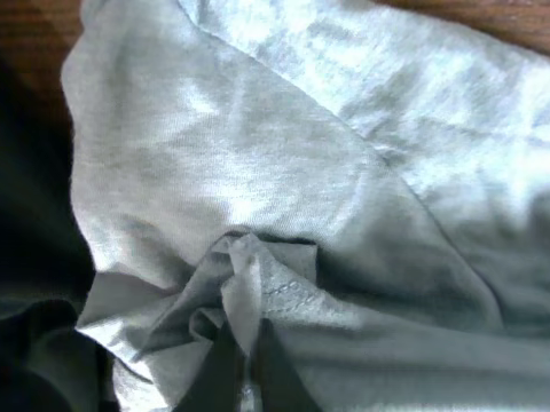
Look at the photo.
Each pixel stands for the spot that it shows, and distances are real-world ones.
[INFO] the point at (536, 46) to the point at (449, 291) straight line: 7.4 cm
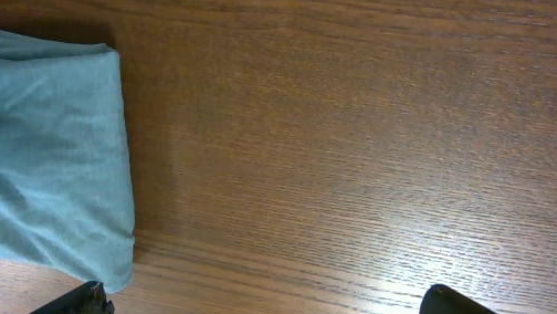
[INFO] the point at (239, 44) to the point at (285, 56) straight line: 2.5 cm
